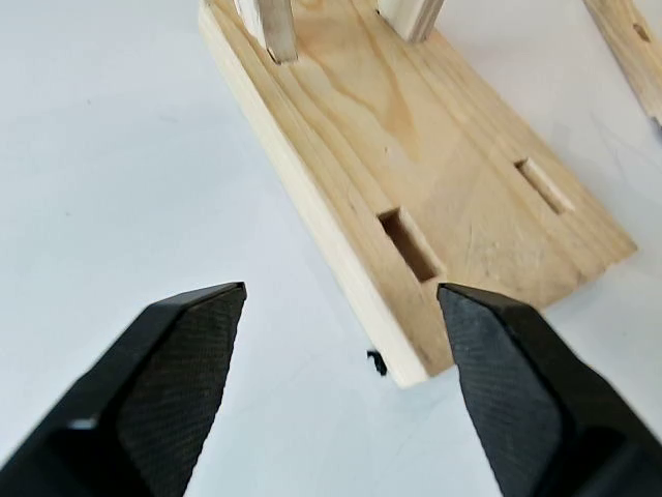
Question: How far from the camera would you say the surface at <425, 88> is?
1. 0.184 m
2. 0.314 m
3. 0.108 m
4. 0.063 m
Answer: 1

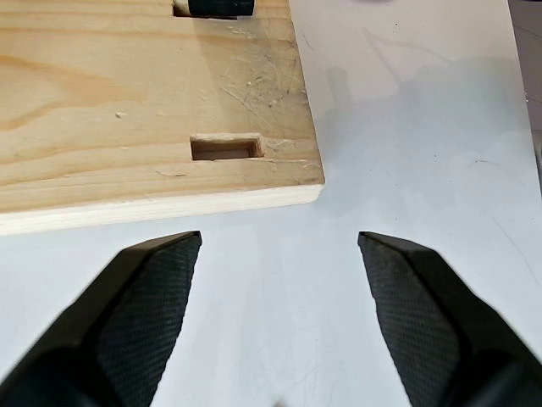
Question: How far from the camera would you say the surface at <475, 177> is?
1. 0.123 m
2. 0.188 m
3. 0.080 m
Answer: 2

